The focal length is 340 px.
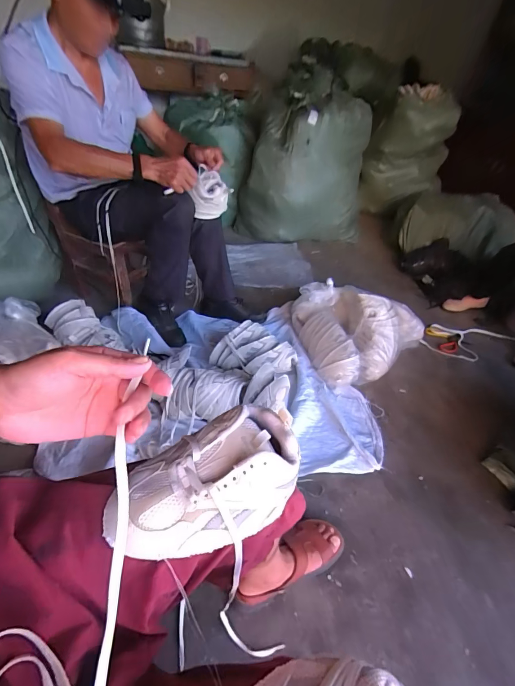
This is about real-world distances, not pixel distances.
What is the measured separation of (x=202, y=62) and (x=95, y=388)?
165.6 cm

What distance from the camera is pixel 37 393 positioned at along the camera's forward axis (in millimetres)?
255

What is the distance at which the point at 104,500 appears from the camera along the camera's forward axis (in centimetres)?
35.5

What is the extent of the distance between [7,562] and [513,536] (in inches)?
40.92

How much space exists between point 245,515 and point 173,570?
0.088 m

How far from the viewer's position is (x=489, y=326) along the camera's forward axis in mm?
1495

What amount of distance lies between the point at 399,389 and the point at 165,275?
0.870m

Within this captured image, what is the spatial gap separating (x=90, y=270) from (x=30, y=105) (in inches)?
21.67

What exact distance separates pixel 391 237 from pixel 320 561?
1.704 m

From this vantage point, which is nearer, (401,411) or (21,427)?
(21,427)

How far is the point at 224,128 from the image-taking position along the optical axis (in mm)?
1432

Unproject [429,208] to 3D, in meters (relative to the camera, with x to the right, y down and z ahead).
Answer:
(0.845, -0.661, 1.648)

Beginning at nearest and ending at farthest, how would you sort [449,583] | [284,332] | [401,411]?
[449,583]
[401,411]
[284,332]

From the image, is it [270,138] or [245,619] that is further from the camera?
[270,138]

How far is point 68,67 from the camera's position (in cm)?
77.3

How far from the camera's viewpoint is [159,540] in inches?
13.15

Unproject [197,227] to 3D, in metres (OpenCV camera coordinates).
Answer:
(-0.180, -0.349, 1.016)

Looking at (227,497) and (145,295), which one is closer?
(227,497)

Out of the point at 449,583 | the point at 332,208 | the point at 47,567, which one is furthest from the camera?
the point at 332,208

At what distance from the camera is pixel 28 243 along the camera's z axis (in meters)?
1.090

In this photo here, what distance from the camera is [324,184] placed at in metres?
1.525

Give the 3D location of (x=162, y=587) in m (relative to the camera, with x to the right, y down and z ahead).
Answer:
(-0.094, 0.242, 0.333)

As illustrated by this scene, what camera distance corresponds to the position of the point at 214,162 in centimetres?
96.5
